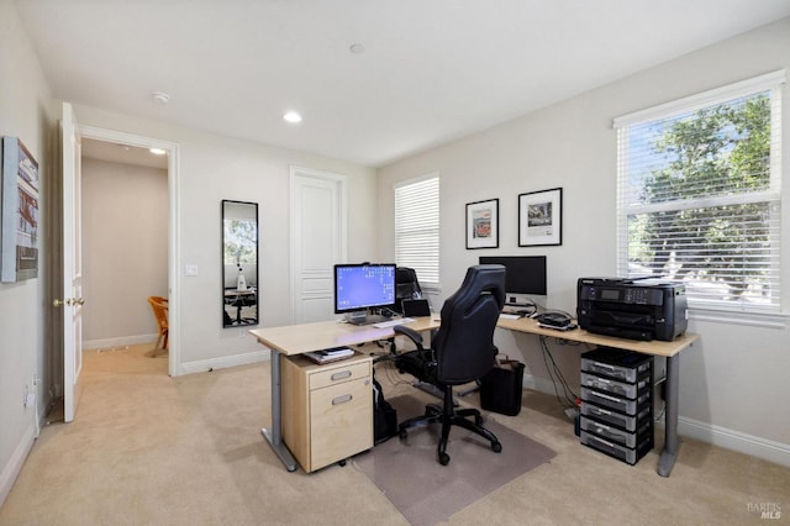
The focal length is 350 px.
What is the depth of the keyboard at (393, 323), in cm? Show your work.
Edge pixels: (374, 327), (415, 319)
Real span ~ 32.5 cm
Span in pixels = sqrt((415 - 374)**2 + (327 - 319)**2) = 42 px
Depth = focal length * real span / span in pixels = 350 * 32.5 / 42 = 270.8 cm
